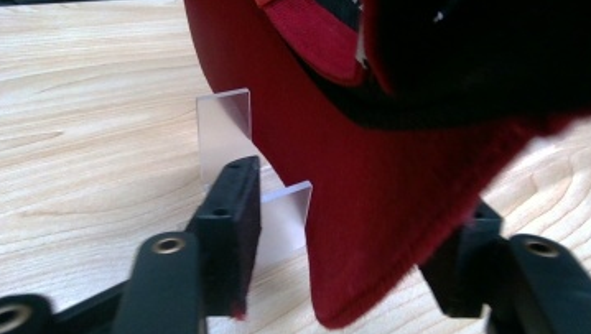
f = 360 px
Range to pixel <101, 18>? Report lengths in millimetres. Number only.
320
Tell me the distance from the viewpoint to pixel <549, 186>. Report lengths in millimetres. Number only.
268
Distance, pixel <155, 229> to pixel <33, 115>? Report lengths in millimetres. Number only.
124
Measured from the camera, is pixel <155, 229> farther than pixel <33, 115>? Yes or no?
No
